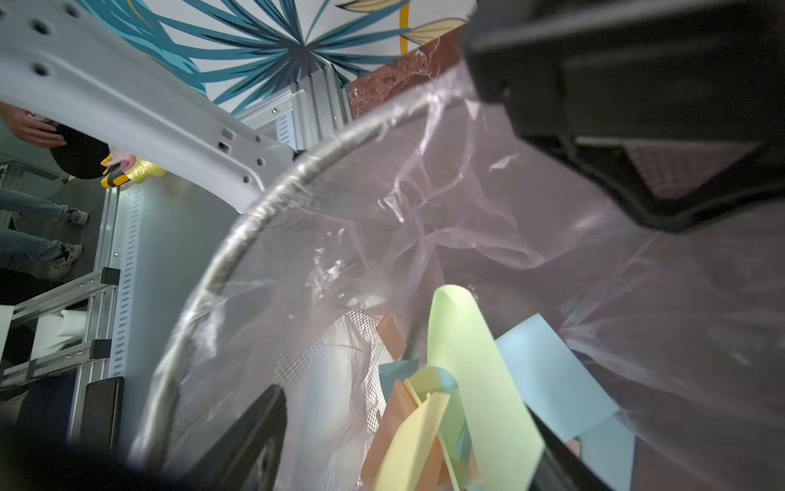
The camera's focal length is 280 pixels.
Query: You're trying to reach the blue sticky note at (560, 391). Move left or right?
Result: Right, that's it.
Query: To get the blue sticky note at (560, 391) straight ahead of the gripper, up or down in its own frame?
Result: Go down.
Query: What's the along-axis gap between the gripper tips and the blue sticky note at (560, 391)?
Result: Roughly 61mm.
